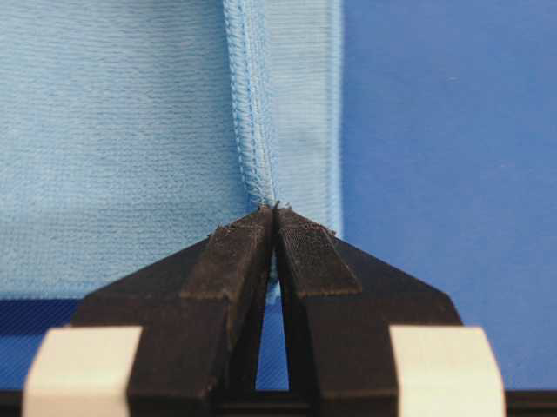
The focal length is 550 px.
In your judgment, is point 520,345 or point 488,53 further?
point 488,53

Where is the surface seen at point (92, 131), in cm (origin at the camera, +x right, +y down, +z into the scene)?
(-5.9, -2.5, 18.5)

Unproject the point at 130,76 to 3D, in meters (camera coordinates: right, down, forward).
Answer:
(-0.047, -0.044, 0.189)

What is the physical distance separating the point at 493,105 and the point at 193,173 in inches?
4.71

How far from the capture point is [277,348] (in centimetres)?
18.6

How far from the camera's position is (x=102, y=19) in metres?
0.191

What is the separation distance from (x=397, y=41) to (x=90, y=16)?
11.4 cm

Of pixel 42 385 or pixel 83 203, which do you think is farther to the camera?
pixel 83 203

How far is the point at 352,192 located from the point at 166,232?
76 mm

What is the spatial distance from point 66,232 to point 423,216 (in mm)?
124

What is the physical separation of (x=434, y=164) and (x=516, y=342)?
0.418ft

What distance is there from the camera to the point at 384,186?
0.667 feet

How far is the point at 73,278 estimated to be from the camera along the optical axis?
103mm

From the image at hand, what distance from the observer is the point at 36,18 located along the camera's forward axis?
7.48 inches

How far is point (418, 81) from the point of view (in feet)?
0.695

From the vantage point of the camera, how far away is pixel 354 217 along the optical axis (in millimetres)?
200

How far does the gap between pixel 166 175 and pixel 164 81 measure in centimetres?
3.3

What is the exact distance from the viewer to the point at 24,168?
18.0 centimetres

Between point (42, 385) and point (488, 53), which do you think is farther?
point (488, 53)

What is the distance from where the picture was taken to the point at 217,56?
18.9cm

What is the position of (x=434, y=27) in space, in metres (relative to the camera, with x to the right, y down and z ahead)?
(0.065, -0.070, 0.216)
